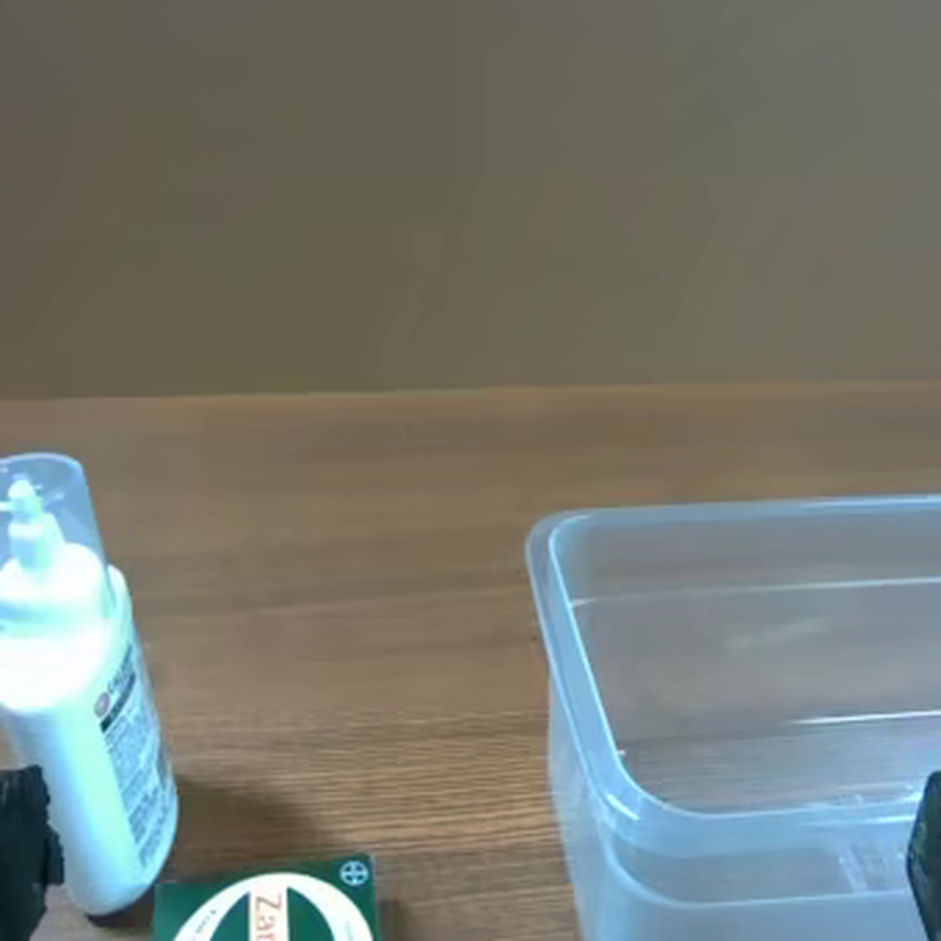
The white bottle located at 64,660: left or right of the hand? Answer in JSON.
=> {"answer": "left"}
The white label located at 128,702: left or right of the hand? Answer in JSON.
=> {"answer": "left"}
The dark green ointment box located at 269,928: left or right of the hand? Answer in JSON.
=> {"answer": "left"}
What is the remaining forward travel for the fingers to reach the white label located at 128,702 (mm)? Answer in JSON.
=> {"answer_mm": 128}
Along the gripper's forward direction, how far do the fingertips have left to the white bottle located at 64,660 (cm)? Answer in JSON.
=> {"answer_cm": 11.6}
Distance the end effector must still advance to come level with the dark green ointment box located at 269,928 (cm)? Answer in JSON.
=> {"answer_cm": 9.4}
